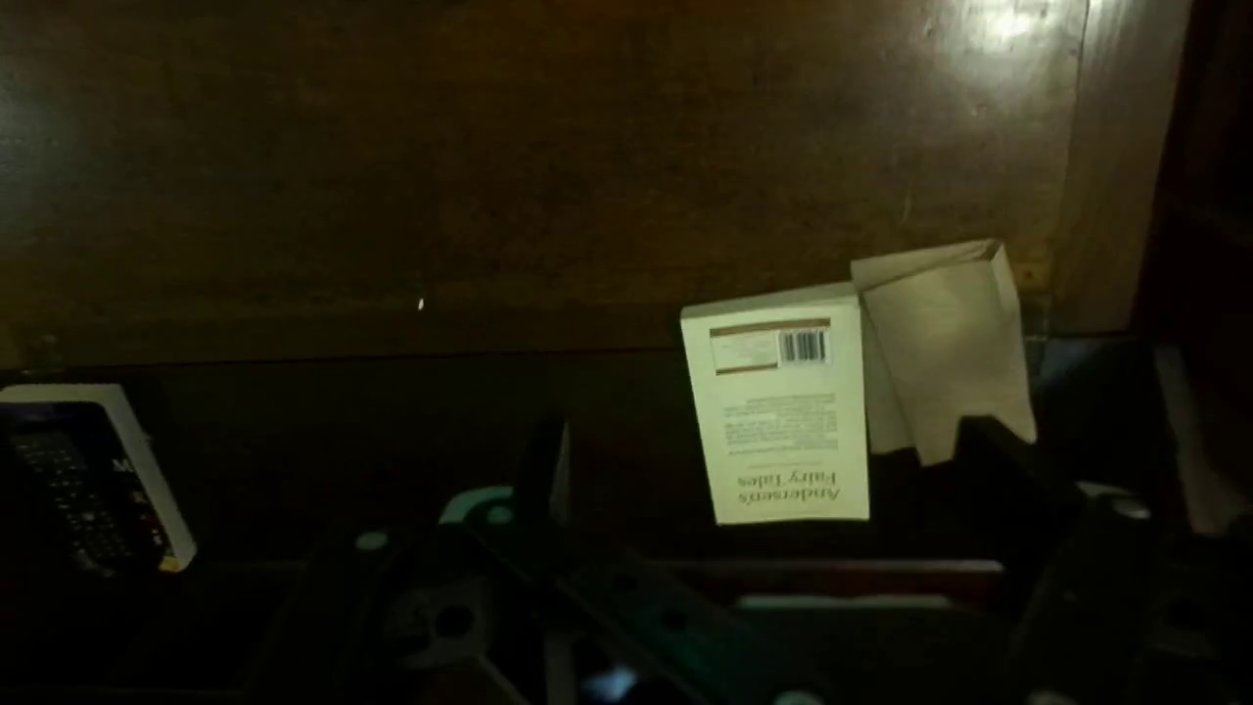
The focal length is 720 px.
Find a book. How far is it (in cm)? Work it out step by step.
Pixel: (771, 346)
Opposite edges: (696, 408), (863, 401)
Apparent size = √((863 - 696)² + (408 - 401)²) = 167 px
Actual size ≈ 12.4 cm
Distance = focal length × actual size / apparent size = 720 × 12.4 / 167 = 53.5 cm
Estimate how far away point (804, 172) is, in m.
0.494
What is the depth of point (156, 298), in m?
0.592
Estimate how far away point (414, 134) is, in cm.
50.8
